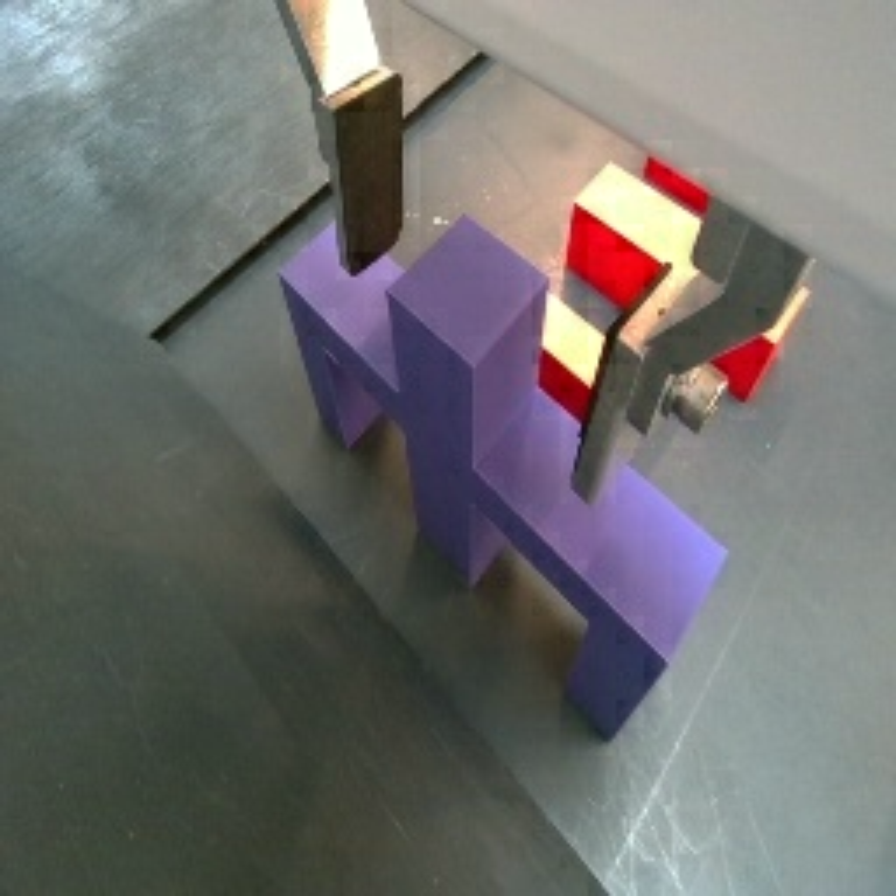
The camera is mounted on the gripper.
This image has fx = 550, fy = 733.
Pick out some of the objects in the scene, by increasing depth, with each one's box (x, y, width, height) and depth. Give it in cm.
1. purple block structure: [280, 217, 444, 521]; 13.4 cm
2. red block: [539, 350, 53, 74]; 22.5 cm
3. red block: [714, 287, 94, 115]; 23.2 cm
4. red block: [567, 206, 95, 102]; 26.0 cm
5. red block: [644, 158, 66, 56]; 30.2 cm

